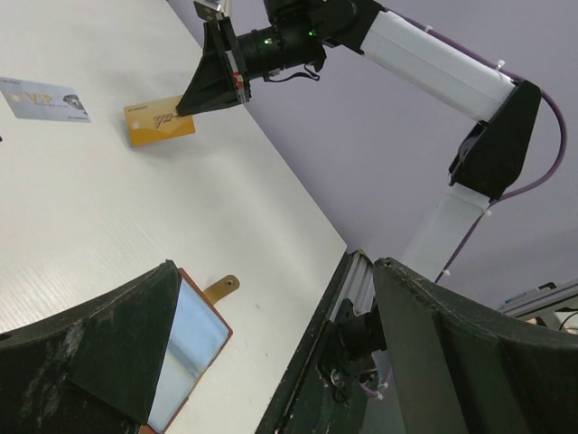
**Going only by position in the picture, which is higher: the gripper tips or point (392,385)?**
The gripper tips.

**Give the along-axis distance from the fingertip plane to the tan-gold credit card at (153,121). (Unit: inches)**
12.6 in.

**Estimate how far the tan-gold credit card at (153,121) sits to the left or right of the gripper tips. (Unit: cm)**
17.5 cm left.

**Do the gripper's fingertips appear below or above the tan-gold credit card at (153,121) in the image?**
Below.

